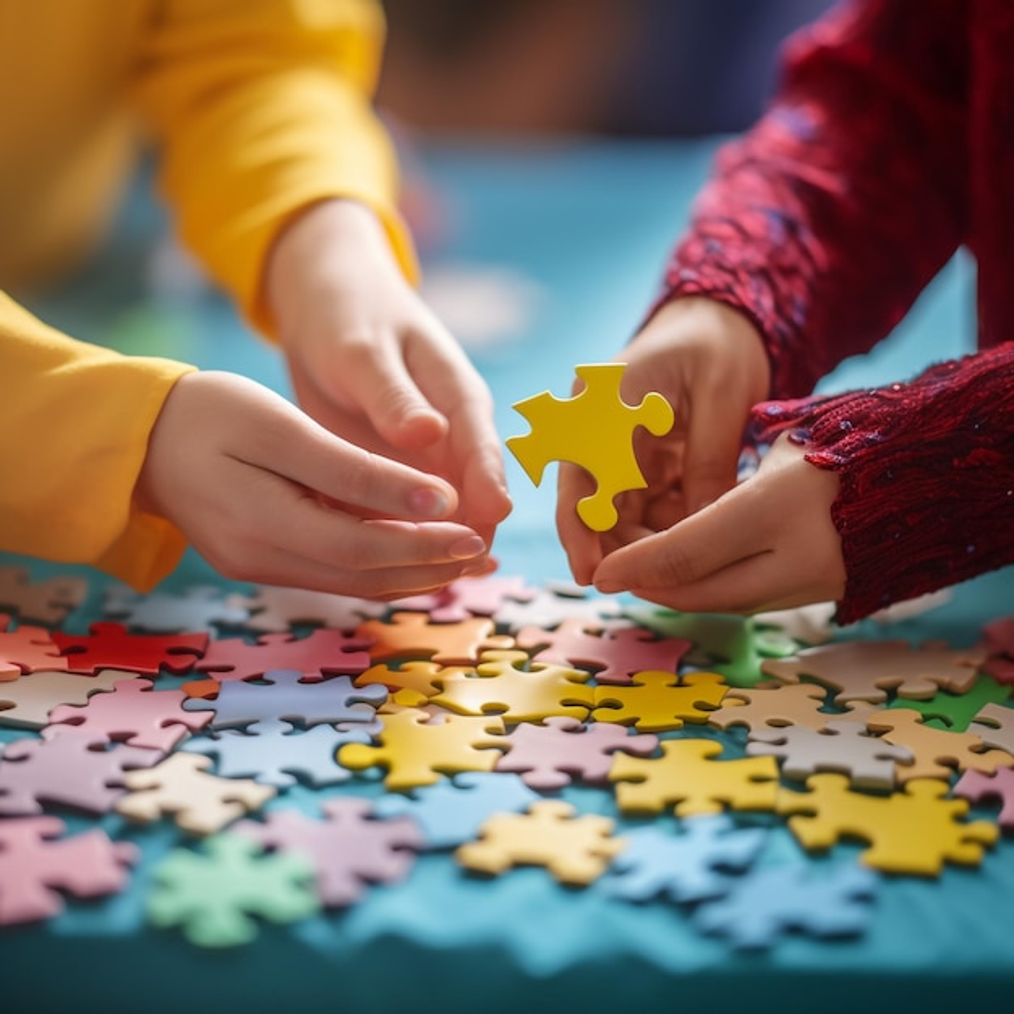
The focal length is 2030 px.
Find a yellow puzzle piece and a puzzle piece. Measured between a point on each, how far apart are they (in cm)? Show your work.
Yellow puzzle piece: pixel (592, 436), depth ≈ 67.4 cm
Puzzle piece: pixel (888, 823), depth ≈ 57.9 cm
Offset across the image ≈ 13.9 cm
Depth offset = 67.4 - 57.9 = 9.5 cm
Straight-line distance = √(offset across the image² + depth offset²) = √(13.9² + 9.5²) = 16.8 cm
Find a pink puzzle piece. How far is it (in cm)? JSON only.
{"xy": [342, 846], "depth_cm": 56.3}
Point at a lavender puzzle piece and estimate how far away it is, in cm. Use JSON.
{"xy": [292, 700], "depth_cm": 63.3}
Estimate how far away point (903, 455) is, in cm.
65.5
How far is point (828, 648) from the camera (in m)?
0.686
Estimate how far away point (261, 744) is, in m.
0.607
